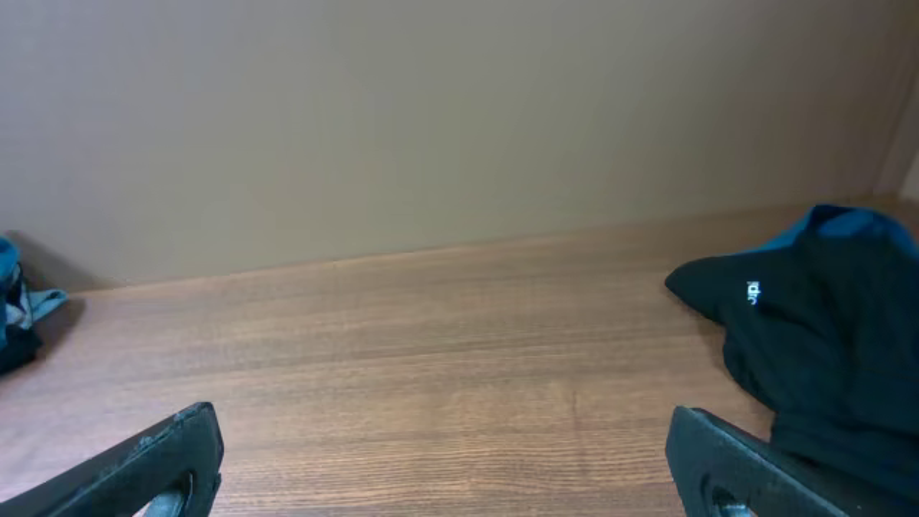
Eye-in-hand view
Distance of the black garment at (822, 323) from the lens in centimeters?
34.3 cm
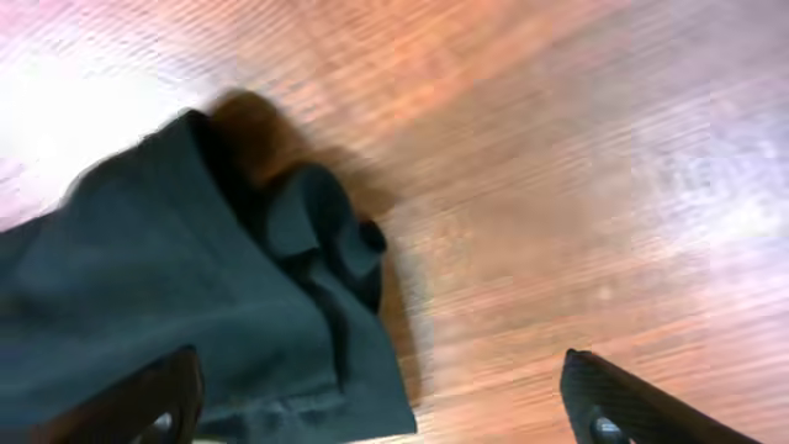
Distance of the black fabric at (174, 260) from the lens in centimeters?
13.9 cm
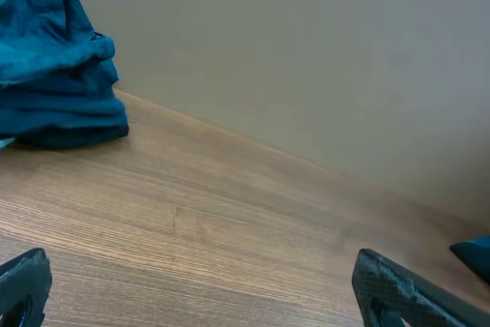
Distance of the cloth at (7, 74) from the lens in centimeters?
28.3 cm
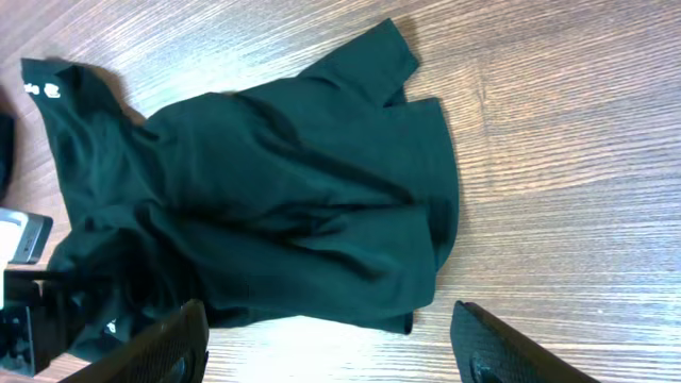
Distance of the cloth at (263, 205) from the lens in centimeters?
31.9 cm
